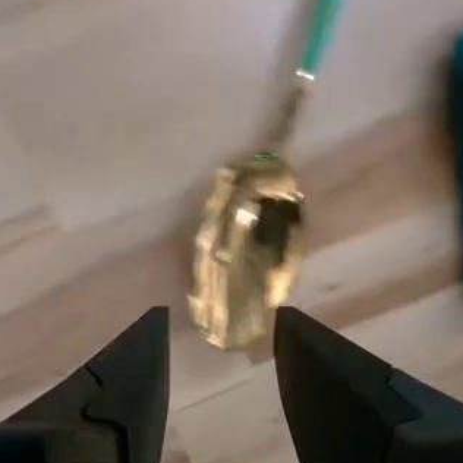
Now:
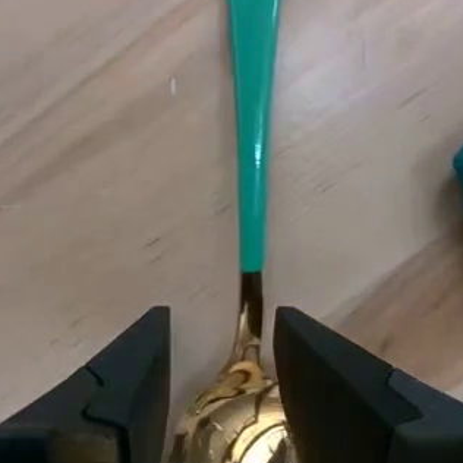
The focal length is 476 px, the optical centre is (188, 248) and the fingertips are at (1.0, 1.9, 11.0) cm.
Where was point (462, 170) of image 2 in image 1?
[459, 49]
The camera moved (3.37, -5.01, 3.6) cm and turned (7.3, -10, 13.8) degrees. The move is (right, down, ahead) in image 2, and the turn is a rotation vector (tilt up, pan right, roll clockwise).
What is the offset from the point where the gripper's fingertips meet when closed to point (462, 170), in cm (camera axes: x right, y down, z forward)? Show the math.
Match in image 1: (459, 49)
Lens distortion: small
Without the rotation = (459, 49) rotated by (-7.3, 10, -13.8) degrees = (507, 28)
Shift in y = 28 - 170 = -142 px
Pixels from centre = 28 - 248 = -220 px
Depth = (focal length × move down - pixels from centre × move ahead) / shift = (476 × (-5.01) - (-220) × 3.6) / (-142) = (-2384.76 - (-792)) / (-142) = -1592.76 / (-142) = 11.2 cm
Right of the camera = (x - centre x) × depth / focal length = (462 - 188) × 11.2 / 476 = 6.4 cm
Down from the camera = (y - centre y) × depth / focal length = (170 - 248) × 11.2 / 476 = -1.8 cm
Offset = (right, down, depth) - fingertips = (6.4, -1.8, 11.2) - (1.0, 1.9, 11.0) = (5.4, -3.7, 0.2) cm
Is that point where the fingertips would close? no
